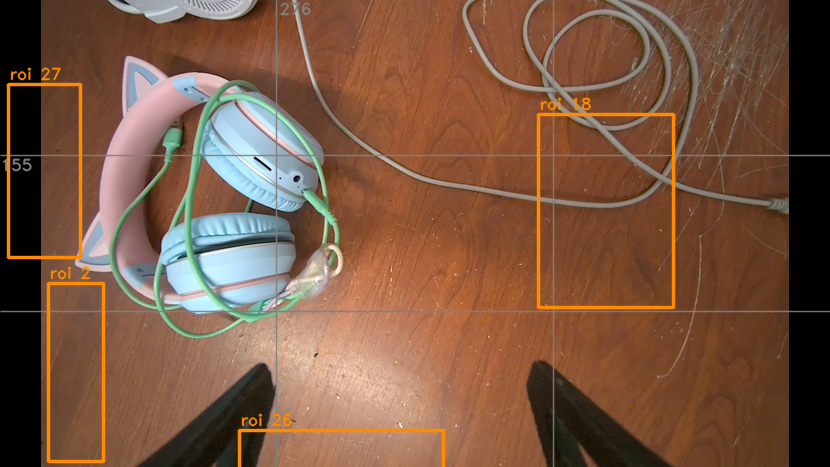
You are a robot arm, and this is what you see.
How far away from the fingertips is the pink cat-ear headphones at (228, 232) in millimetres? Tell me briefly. Looks like 136 mm.
